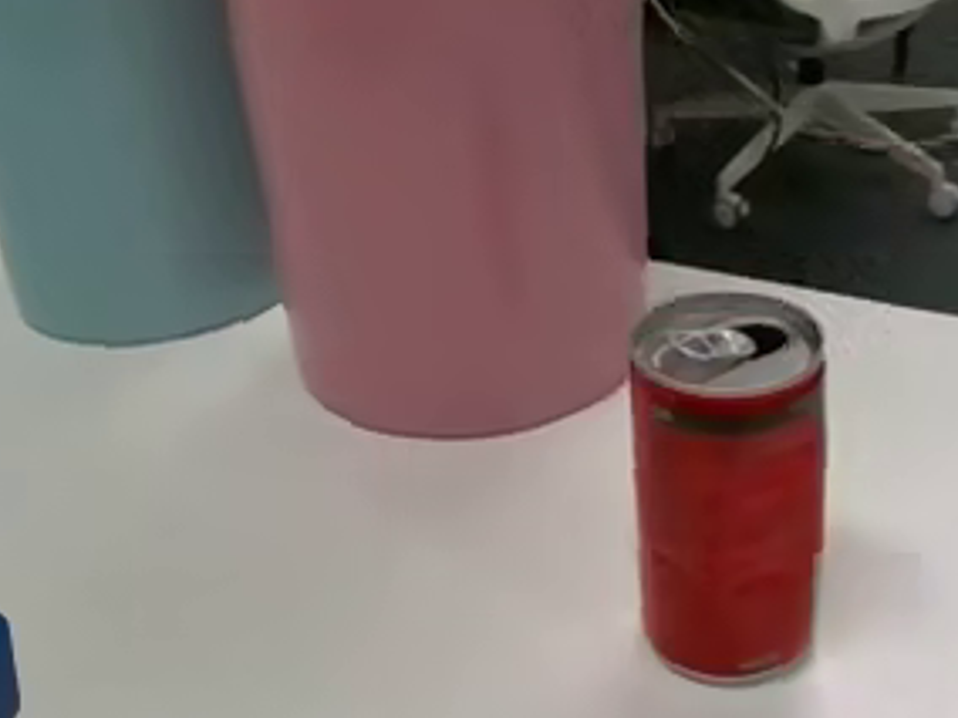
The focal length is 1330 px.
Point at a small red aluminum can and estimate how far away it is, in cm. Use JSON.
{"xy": [730, 429], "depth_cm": 33.8}
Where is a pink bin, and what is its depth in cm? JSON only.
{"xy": [436, 45], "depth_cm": 43.1}
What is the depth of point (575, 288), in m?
0.489
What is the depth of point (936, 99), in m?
2.787
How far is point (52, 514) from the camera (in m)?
0.482
